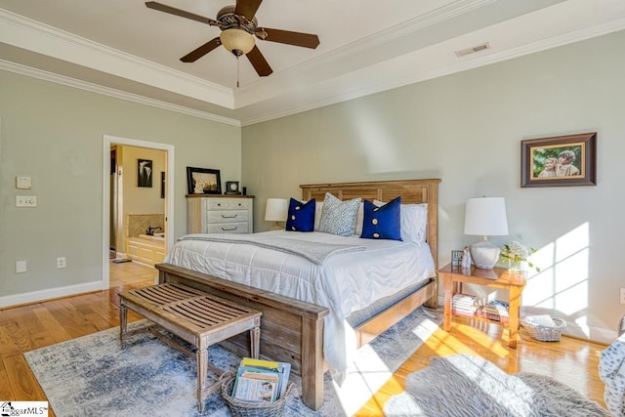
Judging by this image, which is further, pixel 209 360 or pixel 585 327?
pixel 585 327

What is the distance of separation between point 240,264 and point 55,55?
291 cm

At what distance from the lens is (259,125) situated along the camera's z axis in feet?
17.3

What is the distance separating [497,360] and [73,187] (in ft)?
15.2

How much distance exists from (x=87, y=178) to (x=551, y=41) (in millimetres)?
5069

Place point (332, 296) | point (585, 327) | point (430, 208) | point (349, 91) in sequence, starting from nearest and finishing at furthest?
point (332, 296) < point (585, 327) < point (430, 208) < point (349, 91)

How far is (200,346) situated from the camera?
1648 millimetres

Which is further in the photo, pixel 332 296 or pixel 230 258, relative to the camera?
pixel 230 258

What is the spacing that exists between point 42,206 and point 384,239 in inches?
149

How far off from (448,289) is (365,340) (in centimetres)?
109

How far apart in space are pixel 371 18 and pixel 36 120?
372cm

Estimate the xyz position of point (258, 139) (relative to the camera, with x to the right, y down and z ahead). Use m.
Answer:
(-0.91, -1.17, 5.30)

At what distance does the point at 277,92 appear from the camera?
4.12 m

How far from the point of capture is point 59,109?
3643mm

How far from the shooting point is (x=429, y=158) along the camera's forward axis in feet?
11.4

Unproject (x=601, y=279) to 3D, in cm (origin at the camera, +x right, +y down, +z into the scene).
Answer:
(233, 58, 255)

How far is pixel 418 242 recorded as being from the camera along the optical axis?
3152 millimetres

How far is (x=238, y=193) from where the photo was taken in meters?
5.34

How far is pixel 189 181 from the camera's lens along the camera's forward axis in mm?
4859

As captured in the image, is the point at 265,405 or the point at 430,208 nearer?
the point at 265,405

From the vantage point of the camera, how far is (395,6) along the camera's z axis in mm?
2670

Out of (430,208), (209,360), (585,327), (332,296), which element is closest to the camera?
(332,296)

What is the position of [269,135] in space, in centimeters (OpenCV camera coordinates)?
(-71, -119, 513)
